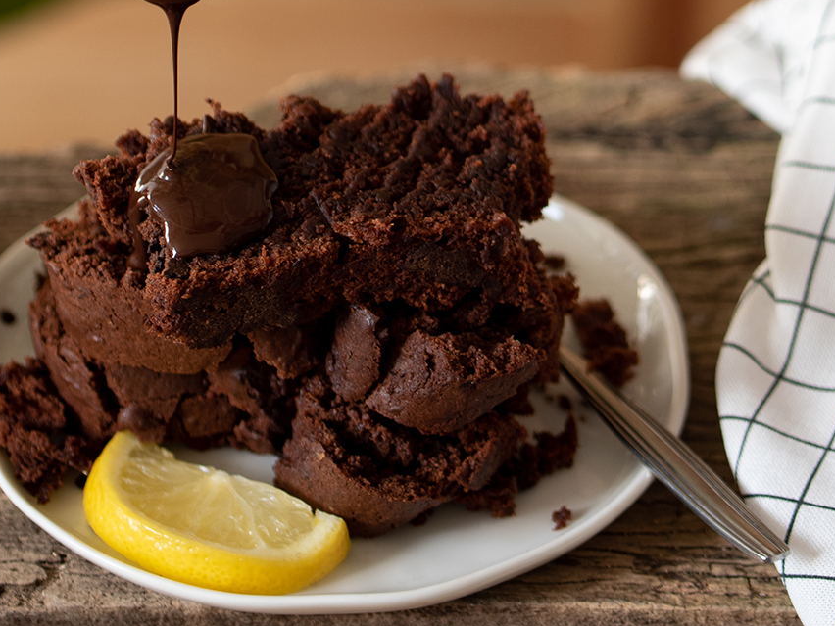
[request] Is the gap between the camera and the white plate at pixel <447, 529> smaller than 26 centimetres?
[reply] No.
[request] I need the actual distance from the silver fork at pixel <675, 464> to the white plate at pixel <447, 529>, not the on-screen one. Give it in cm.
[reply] 5.2 centimetres.
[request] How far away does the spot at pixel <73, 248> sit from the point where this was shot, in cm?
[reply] 54.6 centimetres.
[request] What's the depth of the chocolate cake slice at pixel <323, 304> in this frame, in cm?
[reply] 54.4 centimetres.
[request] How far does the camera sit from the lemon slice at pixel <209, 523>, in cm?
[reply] 53.1 centimetres.
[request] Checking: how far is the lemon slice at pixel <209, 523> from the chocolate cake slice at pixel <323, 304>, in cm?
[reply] 5.3 centimetres.
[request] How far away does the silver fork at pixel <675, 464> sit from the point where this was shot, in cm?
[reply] 55.1 centimetres.
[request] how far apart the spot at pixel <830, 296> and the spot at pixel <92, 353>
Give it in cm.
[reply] 17.7 centimetres.
